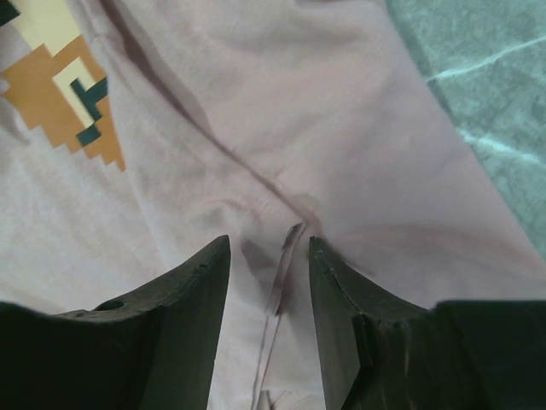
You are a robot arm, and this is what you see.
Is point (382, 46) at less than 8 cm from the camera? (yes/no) no
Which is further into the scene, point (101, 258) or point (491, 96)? point (101, 258)
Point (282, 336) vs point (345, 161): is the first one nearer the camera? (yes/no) no
